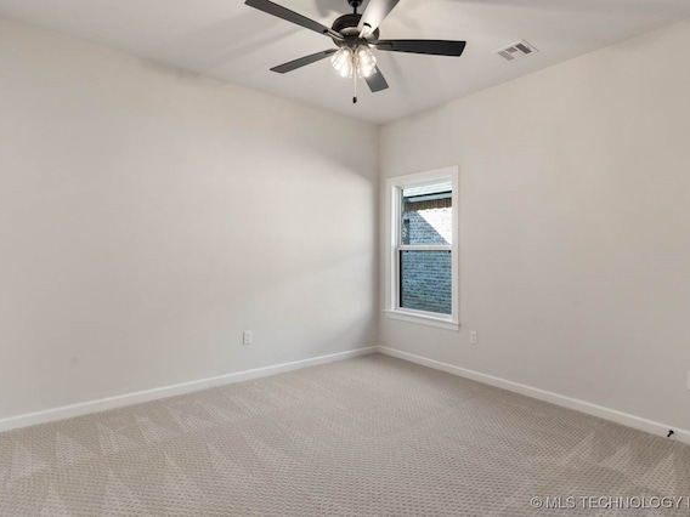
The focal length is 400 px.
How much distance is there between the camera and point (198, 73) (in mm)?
3526

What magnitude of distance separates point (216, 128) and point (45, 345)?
2142 mm

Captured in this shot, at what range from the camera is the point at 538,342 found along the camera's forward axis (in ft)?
10.7

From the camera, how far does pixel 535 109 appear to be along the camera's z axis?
3.29 meters

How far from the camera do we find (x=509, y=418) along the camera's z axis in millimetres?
2875

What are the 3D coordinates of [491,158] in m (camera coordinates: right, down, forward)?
(1.35, -0.92, 3.62)

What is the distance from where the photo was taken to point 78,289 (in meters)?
3.00

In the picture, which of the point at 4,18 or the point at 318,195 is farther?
the point at 318,195

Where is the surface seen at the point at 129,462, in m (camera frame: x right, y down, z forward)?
(-1.21, 1.15, 2.31)

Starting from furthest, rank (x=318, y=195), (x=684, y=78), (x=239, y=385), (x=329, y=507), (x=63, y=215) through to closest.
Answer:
(x=318, y=195)
(x=239, y=385)
(x=63, y=215)
(x=684, y=78)
(x=329, y=507)

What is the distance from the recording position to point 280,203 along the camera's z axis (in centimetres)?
403

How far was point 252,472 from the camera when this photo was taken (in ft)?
7.24

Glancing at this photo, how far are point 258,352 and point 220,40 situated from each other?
2655 millimetres

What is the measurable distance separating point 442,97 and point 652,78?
1.71 m

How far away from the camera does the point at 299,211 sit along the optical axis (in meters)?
4.16

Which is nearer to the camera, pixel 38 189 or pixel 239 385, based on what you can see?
pixel 38 189

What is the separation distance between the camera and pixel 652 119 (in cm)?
262

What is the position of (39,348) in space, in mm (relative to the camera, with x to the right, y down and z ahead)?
(-2107, 625, 2866)

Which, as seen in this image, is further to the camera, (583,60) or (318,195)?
(318,195)

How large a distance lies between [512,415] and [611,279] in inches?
48.4

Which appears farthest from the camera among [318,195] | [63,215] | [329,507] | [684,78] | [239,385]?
[318,195]

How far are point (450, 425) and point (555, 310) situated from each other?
128 centimetres

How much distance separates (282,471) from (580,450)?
178cm
